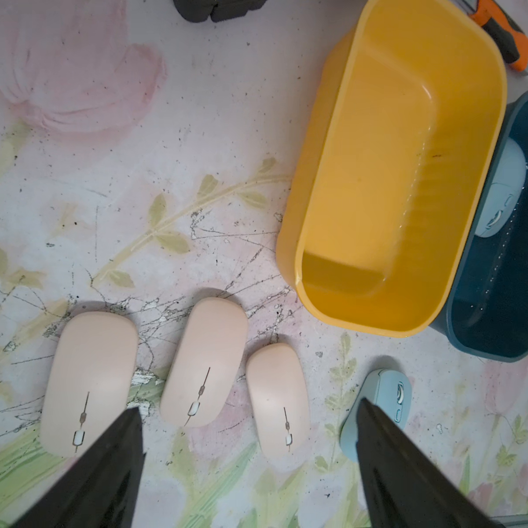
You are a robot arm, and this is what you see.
Question: Pretend the robot grabs the dark blue bin at <493, 317> and brings it to the yellow bin at <411, 96>. Does the gripper carry it left or right in the frame?
Answer: Left.

Question: To put the yellow bin at <411, 96> at the dark blue bin at <493, 317>, which way in the frame must it move? Answer with up or down.
Answer: Down.

